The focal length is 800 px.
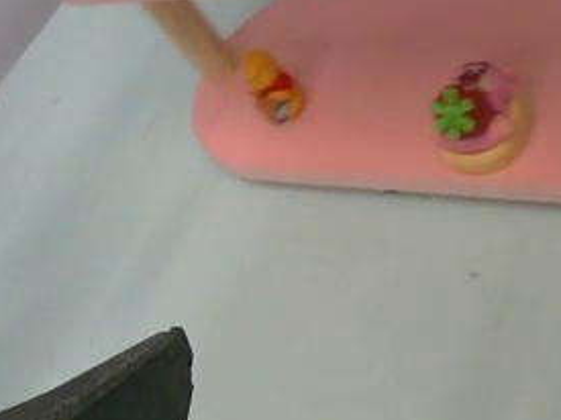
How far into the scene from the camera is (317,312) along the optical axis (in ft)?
1.59

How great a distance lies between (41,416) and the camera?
4.19 inches

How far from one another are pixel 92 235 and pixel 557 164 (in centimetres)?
36.5

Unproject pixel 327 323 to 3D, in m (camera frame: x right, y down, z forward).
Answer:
(0.028, 0.067, 0.475)

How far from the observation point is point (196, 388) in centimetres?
50.0

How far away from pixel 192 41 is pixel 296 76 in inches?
3.09

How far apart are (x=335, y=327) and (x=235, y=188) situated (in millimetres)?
153

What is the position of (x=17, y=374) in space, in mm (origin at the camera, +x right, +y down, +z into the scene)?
(-182, 116, 592)

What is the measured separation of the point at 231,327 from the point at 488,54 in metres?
0.23

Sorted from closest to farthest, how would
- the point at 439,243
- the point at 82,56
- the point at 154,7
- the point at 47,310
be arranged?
the point at 439,243 → the point at 154,7 → the point at 47,310 → the point at 82,56

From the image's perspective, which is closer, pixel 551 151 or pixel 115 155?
pixel 551 151

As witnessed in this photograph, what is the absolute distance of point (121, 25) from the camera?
2.602ft

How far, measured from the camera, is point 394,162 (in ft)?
1.57

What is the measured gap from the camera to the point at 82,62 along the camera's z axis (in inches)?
31.18

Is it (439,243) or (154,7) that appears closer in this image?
(439,243)

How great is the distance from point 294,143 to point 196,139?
0.09 metres

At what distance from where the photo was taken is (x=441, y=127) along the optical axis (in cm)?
41.4

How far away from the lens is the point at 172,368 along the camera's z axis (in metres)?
0.14

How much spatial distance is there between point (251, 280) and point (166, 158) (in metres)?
0.16

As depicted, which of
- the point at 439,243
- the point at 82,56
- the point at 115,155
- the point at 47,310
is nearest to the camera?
the point at 439,243

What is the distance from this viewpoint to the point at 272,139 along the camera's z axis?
0.55 meters

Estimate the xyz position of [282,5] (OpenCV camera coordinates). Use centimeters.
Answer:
(0.4, -15.6, 62.7)

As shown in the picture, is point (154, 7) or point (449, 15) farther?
point (154, 7)
